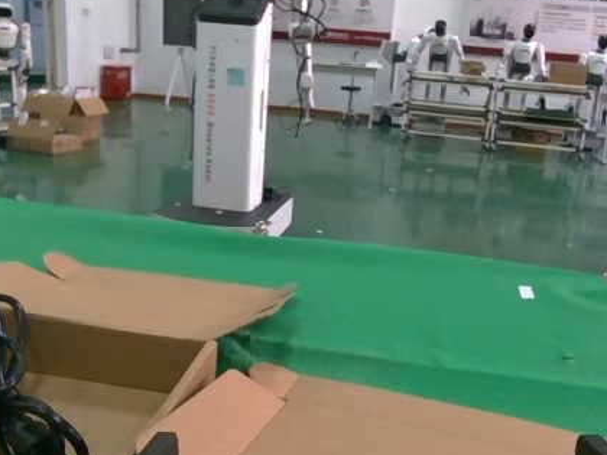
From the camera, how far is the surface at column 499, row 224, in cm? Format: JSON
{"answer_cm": 364.9}

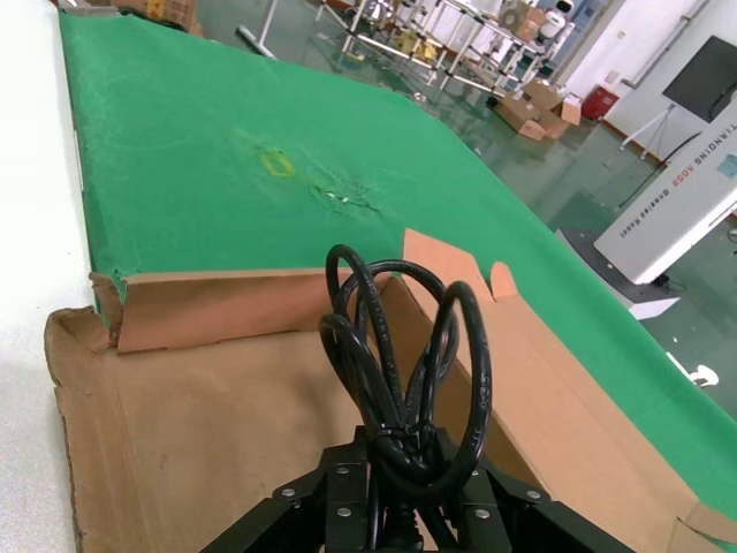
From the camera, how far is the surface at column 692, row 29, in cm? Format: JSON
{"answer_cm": 547.0}

